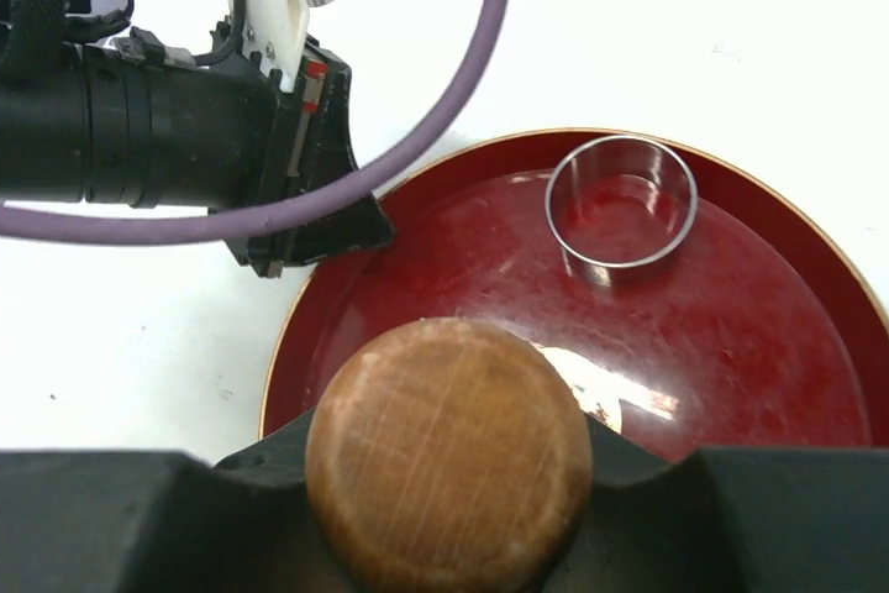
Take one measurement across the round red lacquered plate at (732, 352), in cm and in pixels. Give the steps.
Physical size ~ 27.4 cm
Edge pixels: (313, 275), (881, 311)
Apparent size = sqrt((881 - 313)**2 + (311 - 275)**2) = 569 px
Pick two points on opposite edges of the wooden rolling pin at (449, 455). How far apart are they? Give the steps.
Physical size ~ 3.8 cm
Edge pixels: (306, 455), (590, 455)
Apparent size = 590 - 306 = 284 px
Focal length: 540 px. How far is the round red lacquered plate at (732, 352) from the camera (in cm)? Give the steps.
Distance = focal length * physical size / apparent size = 540 * 27.4 / 569 = 26.0 cm
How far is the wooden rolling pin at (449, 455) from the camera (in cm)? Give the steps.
Distance = focal length * physical size / apparent size = 540 * 3.8 / 284 = 7.2 cm
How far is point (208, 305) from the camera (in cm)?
34.7
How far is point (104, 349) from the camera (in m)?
0.360
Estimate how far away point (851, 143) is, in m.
0.269
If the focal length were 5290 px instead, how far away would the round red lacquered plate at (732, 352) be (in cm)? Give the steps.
Distance = focal length * physical size / apparent size = 5290 * 27.4 / 569 = 254.7 cm
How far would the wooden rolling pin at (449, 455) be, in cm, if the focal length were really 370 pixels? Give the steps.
Distance = focal length * physical size / apparent size = 370 * 3.8 / 284 = 5.0 cm
